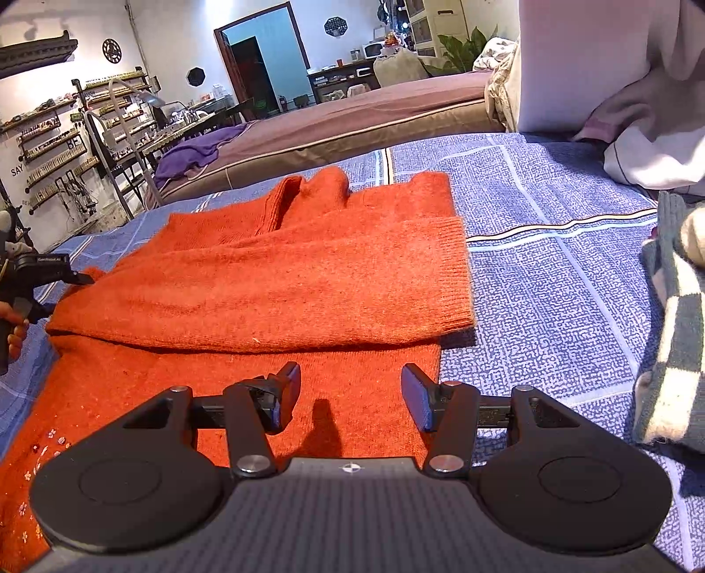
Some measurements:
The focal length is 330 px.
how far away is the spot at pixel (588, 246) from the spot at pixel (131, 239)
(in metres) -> 0.651
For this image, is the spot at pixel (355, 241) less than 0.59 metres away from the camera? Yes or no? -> Yes
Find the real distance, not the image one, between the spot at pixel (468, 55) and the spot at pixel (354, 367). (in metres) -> 1.947
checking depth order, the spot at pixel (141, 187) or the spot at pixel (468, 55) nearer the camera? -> spot at pixel (468, 55)
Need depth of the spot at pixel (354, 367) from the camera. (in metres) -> 0.193
